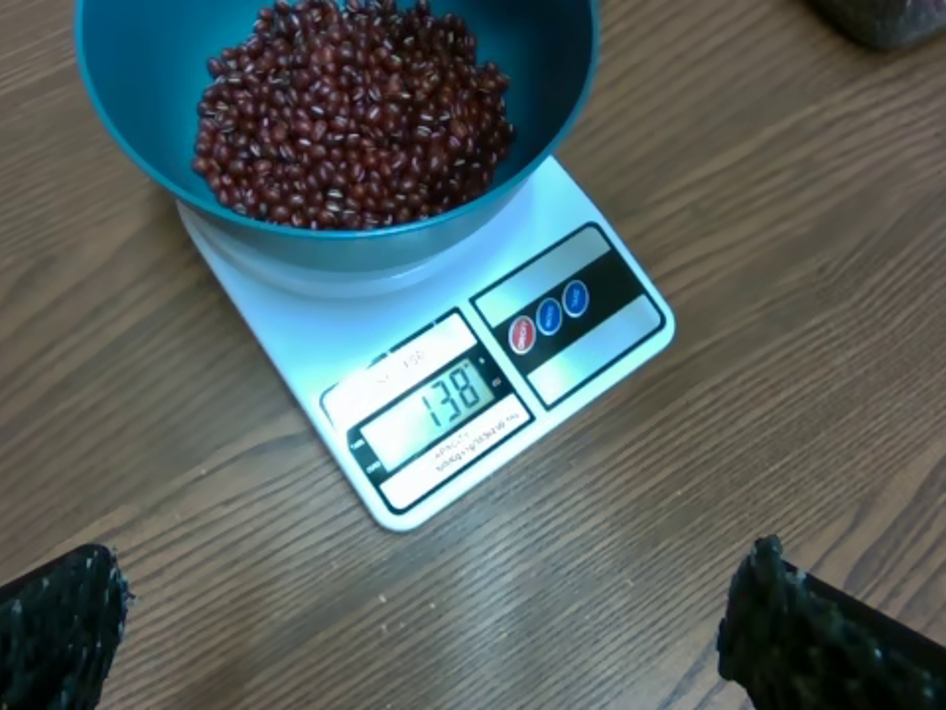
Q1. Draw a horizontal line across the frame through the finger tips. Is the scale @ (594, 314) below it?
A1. No

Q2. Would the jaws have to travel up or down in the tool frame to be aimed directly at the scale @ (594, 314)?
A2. Down

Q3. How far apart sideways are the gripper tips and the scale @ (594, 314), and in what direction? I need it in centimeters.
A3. Right: 6.7 centimeters

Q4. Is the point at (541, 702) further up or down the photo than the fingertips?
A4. Down

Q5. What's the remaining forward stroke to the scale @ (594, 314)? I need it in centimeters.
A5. 17.9 centimeters

